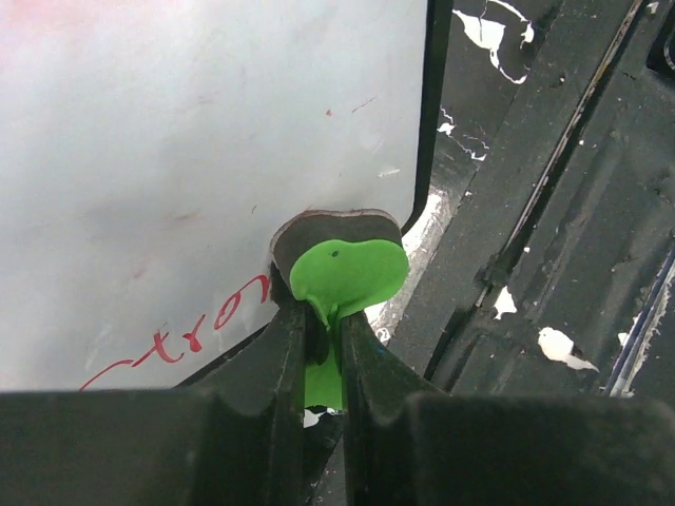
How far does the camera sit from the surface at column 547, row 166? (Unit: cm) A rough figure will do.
Somewhere near 20 centimeters.
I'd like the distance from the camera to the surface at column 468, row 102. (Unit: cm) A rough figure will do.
Approximately 19 centimeters.
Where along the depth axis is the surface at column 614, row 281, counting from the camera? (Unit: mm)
The camera is 200 millimeters from the surface at column 614, row 281.
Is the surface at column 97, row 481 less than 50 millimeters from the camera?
Yes
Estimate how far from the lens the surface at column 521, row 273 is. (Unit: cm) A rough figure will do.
About 20 centimeters from the camera.
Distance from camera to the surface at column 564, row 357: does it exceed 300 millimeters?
No
